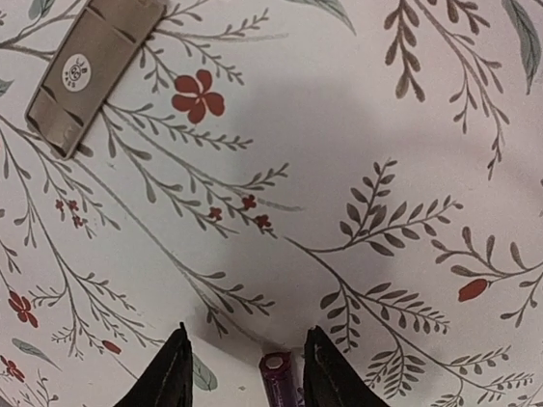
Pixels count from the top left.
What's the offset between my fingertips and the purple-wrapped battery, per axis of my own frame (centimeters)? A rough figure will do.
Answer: right 1 cm, down 1 cm, back 0 cm
